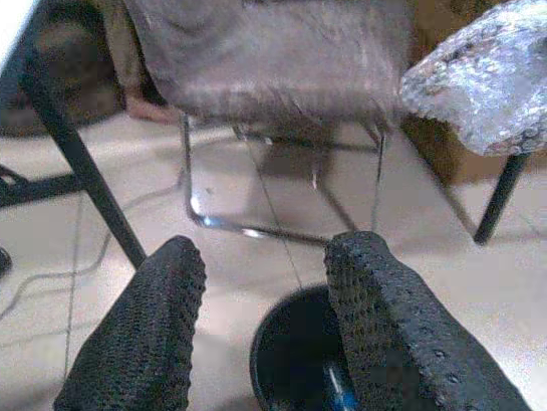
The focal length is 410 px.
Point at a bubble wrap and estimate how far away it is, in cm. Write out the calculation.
Location: (481, 81)
Endpoints: (474, 22), (474, 151)
Span in pixels = 151 - 22 = 129 px
Real span: about 8.0 cm
Distance from the camera = focal length * real span / span in pixels = 410 * 8.0 / 129 = 25.4 cm
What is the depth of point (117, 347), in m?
0.064
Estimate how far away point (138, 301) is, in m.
0.071
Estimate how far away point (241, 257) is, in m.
0.985
